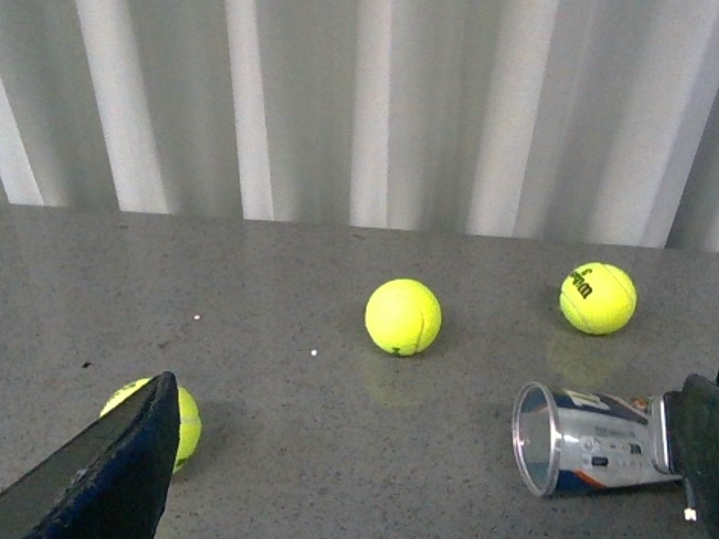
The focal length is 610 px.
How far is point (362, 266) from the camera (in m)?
0.690
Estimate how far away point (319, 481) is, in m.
0.430
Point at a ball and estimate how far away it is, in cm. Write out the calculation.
Position in the image: (403, 315)
Edges: (365, 317), (441, 317)
Apparent size = 441 - 365 = 76 px
Real size ≈ 6.7 cm
Depth = focal length × real size / apparent size = 610 × 6.7 / 76 = 53.8 cm
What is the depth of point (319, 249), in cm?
71.7
